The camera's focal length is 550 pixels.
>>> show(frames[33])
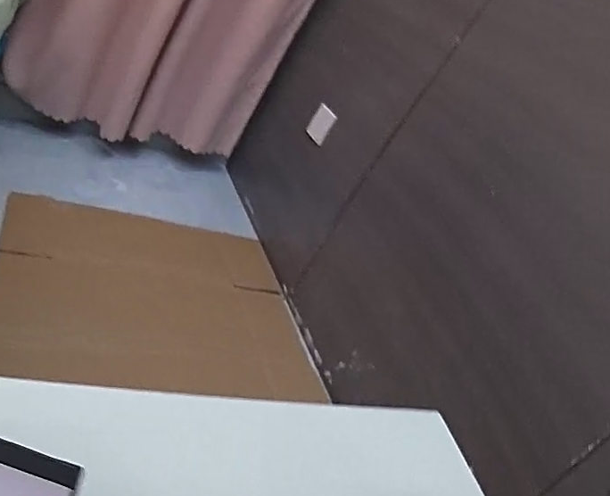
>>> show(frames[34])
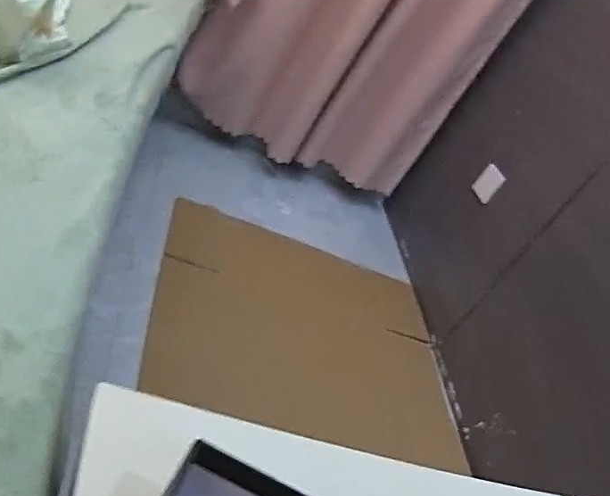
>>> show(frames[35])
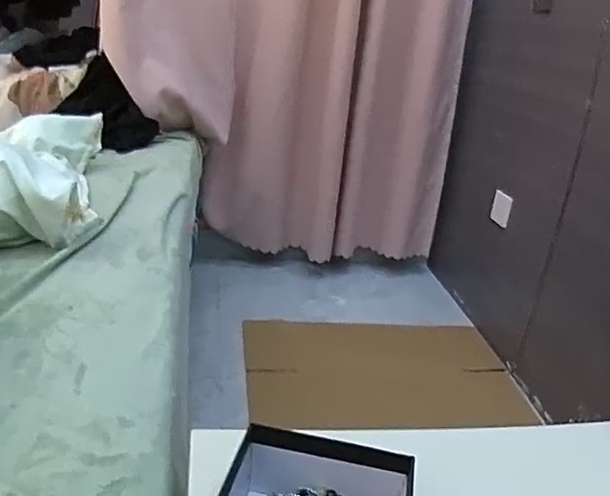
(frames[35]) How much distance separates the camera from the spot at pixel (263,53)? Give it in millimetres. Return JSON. {"estimate_mm": 1550}
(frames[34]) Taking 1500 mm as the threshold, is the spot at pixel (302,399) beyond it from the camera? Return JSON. {"estimate": false}
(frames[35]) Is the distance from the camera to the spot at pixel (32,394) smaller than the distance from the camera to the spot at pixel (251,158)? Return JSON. {"estimate": true}
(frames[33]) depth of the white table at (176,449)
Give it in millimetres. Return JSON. {"estimate_mm": 283}
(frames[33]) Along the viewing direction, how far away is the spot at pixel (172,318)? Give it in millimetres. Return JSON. {"estimate_mm": 1073}
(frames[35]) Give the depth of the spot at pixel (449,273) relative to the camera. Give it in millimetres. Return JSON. {"estimate_mm": 1755}
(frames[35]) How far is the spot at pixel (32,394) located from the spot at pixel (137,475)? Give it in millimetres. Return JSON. {"estimate_mm": 142}
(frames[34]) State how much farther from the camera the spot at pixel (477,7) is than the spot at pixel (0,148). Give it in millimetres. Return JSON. {"estimate_mm": 983}
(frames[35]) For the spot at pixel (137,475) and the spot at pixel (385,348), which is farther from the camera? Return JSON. {"estimate": "spot at pixel (385,348)"}
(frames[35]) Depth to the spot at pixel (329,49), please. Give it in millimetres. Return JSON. {"estimate_mm": 1541}
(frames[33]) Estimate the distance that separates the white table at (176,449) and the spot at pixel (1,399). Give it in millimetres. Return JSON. {"estimate_mm": 103}
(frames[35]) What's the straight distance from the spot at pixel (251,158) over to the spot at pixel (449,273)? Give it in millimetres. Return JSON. {"estimate_mm": 722}
